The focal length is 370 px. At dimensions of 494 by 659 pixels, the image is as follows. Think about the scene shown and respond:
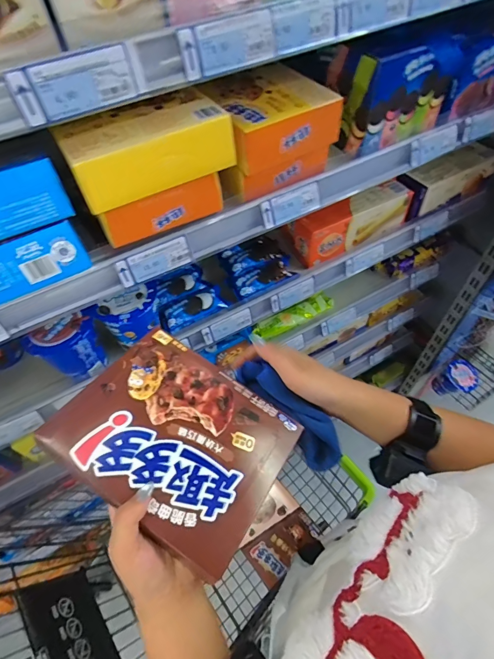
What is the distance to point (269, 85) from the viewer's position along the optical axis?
1.535 feet

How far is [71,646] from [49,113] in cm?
81.6

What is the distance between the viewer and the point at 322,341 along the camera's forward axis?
984 millimetres

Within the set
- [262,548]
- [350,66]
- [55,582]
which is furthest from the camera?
[262,548]

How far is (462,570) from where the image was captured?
8.21 inches

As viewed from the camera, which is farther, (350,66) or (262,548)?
(262,548)

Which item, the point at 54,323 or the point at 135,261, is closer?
the point at 135,261

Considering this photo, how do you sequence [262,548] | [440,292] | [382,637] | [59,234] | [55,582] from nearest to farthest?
[382,637], [59,234], [55,582], [262,548], [440,292]

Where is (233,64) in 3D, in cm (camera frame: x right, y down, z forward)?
(-1.2, -24.4, 34.5)

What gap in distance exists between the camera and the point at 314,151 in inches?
19.37

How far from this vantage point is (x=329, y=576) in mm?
340

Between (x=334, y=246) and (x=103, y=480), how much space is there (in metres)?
0.562

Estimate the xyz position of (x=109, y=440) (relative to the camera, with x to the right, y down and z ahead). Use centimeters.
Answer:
(-12.1, 9.7, 32.9)

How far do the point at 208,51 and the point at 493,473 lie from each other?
0.400 meters

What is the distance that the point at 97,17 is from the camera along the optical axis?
29.5cm

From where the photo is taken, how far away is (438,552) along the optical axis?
22.0 cm

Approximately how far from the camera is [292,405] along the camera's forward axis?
1.285 ft

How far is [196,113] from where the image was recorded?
375 millimetres

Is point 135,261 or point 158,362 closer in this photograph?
point 158,362

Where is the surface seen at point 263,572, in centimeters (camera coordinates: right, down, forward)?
(3.6, 52.9, 81.5)

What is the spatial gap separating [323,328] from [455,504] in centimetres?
64.1

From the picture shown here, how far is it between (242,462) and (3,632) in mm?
579

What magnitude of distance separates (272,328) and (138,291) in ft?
1.047
